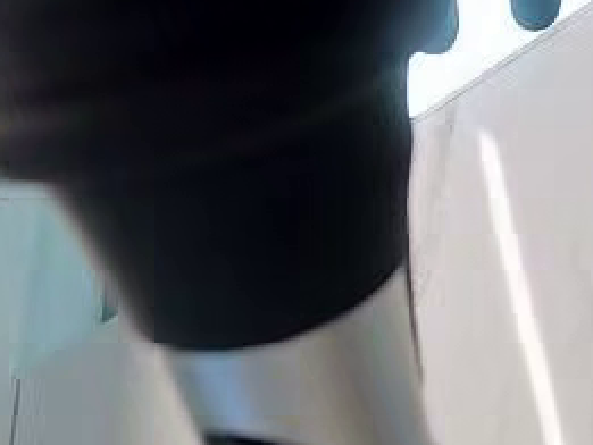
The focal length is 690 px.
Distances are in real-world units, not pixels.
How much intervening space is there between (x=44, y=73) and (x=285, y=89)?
0.054 ft

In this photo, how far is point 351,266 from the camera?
0.204ft

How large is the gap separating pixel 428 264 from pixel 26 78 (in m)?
1.177

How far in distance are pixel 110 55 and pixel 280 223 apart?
18 millimetres

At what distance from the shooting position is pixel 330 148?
57 mm

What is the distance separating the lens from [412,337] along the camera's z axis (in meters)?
0.074

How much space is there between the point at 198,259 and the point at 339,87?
18 millimetres

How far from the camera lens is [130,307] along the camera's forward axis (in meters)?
0.064

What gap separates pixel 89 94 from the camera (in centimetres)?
5.2

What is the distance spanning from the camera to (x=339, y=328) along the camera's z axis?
0.209 ft

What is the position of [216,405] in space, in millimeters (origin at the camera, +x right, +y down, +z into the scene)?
(-7, 17, 66)

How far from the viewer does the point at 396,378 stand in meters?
0.070

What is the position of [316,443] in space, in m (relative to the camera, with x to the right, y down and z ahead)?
(0.002, 0.021, 0.067)

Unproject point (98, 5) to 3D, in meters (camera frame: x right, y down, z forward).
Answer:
(-0.013, -0.015, 0.050)

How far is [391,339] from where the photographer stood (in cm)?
6.8

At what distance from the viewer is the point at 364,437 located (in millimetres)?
69

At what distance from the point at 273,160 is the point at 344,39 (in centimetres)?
1.1
